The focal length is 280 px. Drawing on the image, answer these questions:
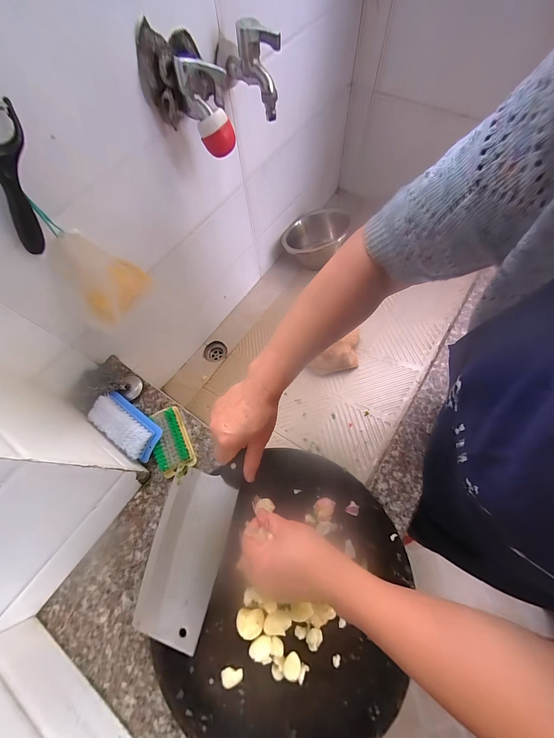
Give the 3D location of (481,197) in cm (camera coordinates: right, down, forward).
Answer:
(14.6, -12.3, 19.7)

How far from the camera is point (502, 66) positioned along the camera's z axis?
67.9 centimetres

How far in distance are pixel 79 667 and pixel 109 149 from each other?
27.25 inches

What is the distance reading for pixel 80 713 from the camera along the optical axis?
12.27 inches

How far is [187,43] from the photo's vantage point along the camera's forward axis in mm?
305

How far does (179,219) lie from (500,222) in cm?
51.9

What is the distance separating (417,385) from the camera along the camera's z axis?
1.565 feet

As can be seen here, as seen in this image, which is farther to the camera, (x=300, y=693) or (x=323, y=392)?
(x=323, y=392)

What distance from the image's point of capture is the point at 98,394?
1.451ft

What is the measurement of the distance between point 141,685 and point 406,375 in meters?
0.569

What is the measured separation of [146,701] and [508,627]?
0.407 metres

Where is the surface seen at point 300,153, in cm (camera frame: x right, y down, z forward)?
(6.0, -54.7, 70.1)

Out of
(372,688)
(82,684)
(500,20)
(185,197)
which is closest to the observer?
(372,688)

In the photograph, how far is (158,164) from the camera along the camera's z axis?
16.58 inches

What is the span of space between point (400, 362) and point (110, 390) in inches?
19.86

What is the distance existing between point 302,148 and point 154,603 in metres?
0.917

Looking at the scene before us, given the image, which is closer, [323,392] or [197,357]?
[323,392]

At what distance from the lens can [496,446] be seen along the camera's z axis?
0.675 feet

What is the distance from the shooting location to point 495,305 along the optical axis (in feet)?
0.756

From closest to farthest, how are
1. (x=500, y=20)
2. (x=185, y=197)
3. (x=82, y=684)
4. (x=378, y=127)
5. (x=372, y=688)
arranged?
(x=372, y=688), (x=82, y=684), (x=185, y=197), (x=500, y=20), (x=378, y=127)

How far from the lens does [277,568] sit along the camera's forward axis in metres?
0.272

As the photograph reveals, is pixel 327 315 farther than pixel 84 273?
No

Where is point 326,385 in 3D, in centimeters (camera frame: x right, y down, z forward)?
(9.9, 3.3, 54.9)
